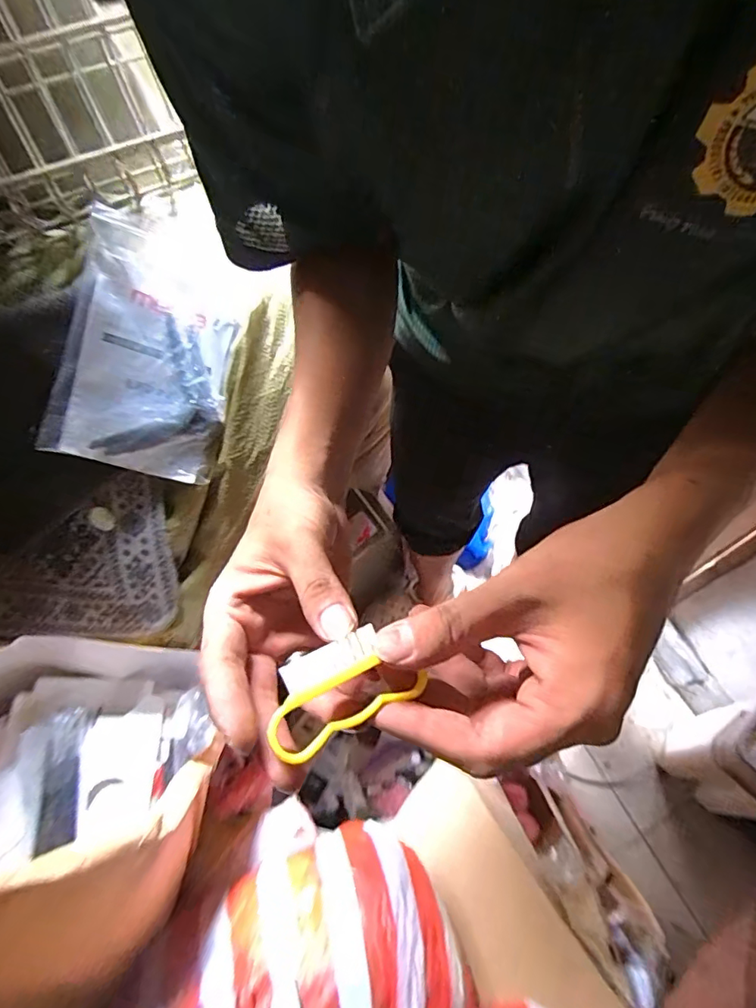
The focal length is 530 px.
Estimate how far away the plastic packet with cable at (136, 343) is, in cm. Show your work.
Edge pixels: (185, 206), (123, 468)
Physical span: about 29.0 cm
Apparent span = sqrt((185 - 123)^2 + (468 - 206)^2) = 269 px
Distance from the camera = focal length * physical span / apparent span = 530 * 29.0 / 269 = 57.1 cm
